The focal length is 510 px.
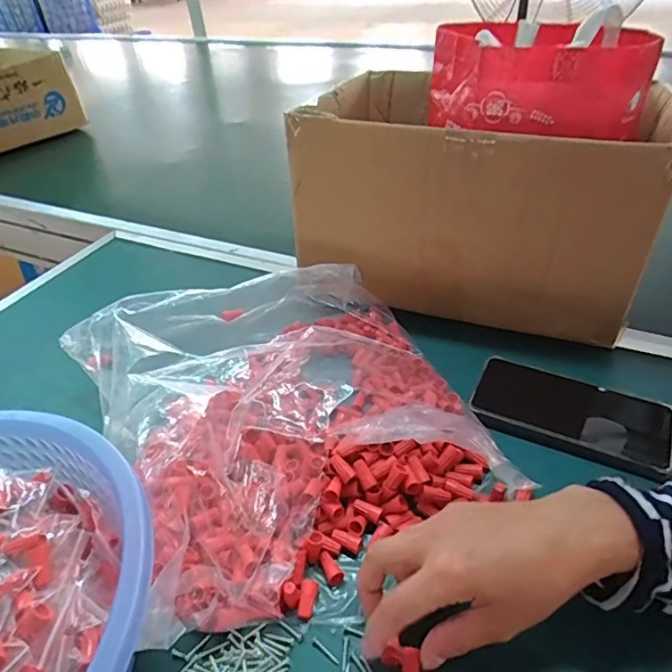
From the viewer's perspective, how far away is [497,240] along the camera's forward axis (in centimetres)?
49.3

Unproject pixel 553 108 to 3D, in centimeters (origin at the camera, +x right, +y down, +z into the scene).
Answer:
(19.3, -20.1, 45.3)

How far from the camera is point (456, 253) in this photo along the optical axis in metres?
0.515

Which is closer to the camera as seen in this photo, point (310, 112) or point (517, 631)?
point (517, 631)

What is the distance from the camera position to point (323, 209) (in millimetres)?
533

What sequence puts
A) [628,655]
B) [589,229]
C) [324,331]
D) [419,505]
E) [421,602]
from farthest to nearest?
[324,331] → [589,229] → [419,505] → [628,655] → [421,602]

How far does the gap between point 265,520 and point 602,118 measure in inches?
17.89

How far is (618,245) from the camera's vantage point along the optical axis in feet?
1.470

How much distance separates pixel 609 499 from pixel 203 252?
1.886 feet

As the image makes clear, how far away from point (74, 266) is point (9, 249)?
1.024 feet

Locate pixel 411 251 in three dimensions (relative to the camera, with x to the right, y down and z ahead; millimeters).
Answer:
(78, -87, 529)

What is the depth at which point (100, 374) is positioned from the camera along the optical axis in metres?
0.474

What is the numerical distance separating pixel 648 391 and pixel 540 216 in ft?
0.607

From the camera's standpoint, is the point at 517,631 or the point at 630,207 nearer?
the point at 517,631

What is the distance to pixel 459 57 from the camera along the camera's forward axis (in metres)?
0.512

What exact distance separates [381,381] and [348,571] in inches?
7.13

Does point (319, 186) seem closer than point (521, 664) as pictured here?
No

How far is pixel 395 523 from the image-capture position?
1.237ft

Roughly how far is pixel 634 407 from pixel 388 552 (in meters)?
0.284

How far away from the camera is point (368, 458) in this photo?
40.5 cm

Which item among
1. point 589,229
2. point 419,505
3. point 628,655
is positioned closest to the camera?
point 628,655

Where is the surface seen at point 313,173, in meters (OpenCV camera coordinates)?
(-0.023, -0.163, 0.513)

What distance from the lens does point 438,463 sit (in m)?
0.404
